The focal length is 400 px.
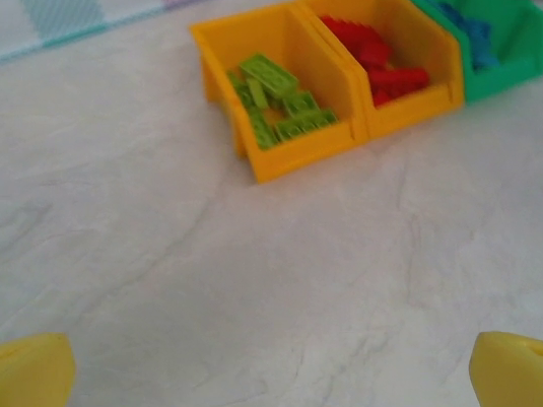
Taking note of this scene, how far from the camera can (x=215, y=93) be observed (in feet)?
1.48

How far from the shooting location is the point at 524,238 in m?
0.37

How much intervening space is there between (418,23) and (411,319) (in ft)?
1.01

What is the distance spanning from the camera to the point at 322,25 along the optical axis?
410mm

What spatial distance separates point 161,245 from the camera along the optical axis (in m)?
0.36

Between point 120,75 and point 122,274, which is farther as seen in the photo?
point 120,75

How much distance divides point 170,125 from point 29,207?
6.41 inches

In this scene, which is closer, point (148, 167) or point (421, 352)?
point (421, 352)

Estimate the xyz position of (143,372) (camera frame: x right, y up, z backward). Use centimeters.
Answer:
(-9.9, -13.1, -30.4)

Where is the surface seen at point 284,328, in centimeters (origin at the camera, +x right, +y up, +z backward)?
(1.1, -10.2, -32.5)

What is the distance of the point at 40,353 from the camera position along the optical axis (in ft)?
0.26

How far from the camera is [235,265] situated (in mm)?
353

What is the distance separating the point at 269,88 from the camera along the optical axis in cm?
42.0

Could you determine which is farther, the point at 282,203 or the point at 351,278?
the point at 282,203

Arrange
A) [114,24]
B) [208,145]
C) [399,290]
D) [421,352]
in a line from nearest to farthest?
[421,352] → [399,290] → [208,145] → [114,24]

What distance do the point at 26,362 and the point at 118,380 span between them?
258mm

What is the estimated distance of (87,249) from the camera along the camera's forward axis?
14.14 inches

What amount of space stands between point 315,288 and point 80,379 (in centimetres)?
19.8

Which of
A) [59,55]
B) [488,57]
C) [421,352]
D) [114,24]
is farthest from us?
[114,24]

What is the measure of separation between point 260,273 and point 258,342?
5.9 centimetres

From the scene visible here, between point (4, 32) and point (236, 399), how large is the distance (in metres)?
0.52

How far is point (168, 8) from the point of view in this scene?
57.6 centimetres

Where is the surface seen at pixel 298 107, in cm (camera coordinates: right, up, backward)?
(2.9, 10.3, -42.7)
